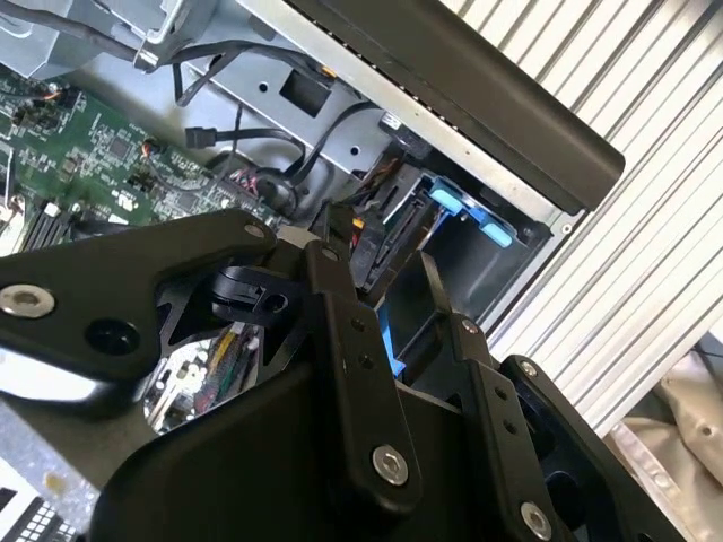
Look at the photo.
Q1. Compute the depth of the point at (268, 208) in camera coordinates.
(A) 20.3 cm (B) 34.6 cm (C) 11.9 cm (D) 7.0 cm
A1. B

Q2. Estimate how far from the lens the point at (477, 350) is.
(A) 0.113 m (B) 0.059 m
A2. A

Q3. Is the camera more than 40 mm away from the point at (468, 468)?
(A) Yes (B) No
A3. A

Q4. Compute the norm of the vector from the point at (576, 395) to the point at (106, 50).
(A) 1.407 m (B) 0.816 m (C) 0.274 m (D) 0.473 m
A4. D

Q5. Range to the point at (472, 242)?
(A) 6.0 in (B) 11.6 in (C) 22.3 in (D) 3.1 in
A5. B

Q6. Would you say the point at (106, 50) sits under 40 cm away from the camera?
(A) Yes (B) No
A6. A

